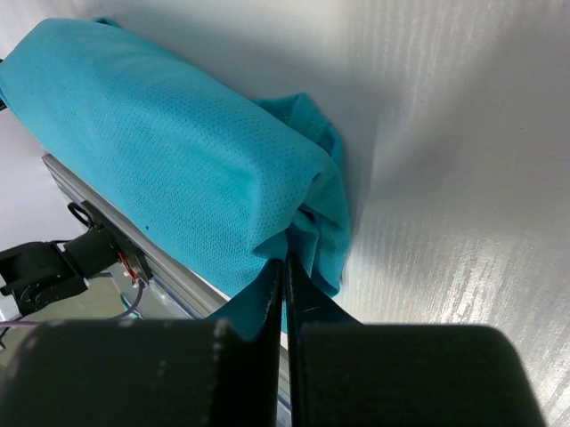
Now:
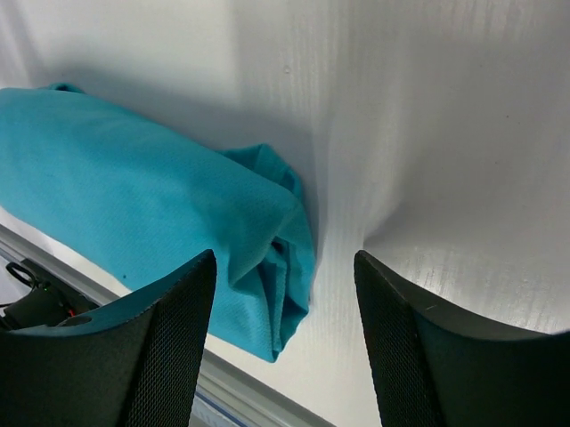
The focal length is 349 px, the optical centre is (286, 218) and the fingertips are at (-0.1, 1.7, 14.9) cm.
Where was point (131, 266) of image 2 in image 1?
[153, 217]
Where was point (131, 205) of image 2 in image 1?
[151, 149]
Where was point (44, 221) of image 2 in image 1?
[70, 162]
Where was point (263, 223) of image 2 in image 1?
[286, 183]
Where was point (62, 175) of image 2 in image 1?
[83, 113]
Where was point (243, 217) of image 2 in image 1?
[264, 173]
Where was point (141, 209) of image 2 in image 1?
[161, 154]
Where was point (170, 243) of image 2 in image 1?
[193, 195]
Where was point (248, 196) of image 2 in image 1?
[270, 147]
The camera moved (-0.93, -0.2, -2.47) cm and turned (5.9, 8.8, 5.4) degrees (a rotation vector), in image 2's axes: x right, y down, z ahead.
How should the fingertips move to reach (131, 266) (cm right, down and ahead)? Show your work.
In image 1: (153, 217)
Lens distortion: small
Without the rotation = (153, 217) rotated by (-5.9, -8.8, -5.4) degrees = (88, 271)
Shift in x = 88 − 131 = -43 px
Pixels from centre = 88 − 286 = -198 px
Depth = (focal length × move right − pixels from centre × move ahead) / shift = (349 × (-0.93) − (-198) × (-2.47)) / (-43) = (-324.57 − 489.06) / (-43) = -813.63 / (-43) = 18.9 cm
Right of the camera = (x − centre x) × depth / focal length = (131 − 286) × 18.9 / 349 = -8.4 cm
Down from the camera = (y − centre y) × depth / focal length = (266 − 218) × 18.9 / 349 = 2.6 cm
Offset = (right, down, depth) − fingertips = (-8.4, 2.6, 18.9) − (-0.1, 1.7, 14.9) = (-8.3, 0.9, 4.0) cm
Would closing now pinch that exact spot? no
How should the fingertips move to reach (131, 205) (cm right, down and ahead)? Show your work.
In image 1: (151, 149)
Lens distortion: small
Without the rotation = (151, 149) rotated by (-5.9, -8.8, -5.4) degrees = (83, 198)
Shift in x = 83 − 131 = -48 px
Pixels from centre = 83 − 286 = -203 px
Depth = (focal length × move right − pixels from centre × move ahead) / shift = (349 × (-0.93) − (-203) × (-2.47)) / (-48) = (-324.57 − 501.41) / (-48) = -825.98 / (-48) = 17.2 cm
Right of the camera = (x − centre x) × depth / focal length = (131 − 286) × 17.2 / 349 = -7.6 cm
Down from the camera = (y − centre y) × depth / focal length = (205 − 218) × 17.2 / 349 = -0.6 cm
Offset = (right, down, depth) − fingertips = (-7.6, -0.6, 17.2) − (-0.1, 1.7, 14.9) = (-7.5, -2.3, 2.3) cm
Would closing now pinch that exact spot? no
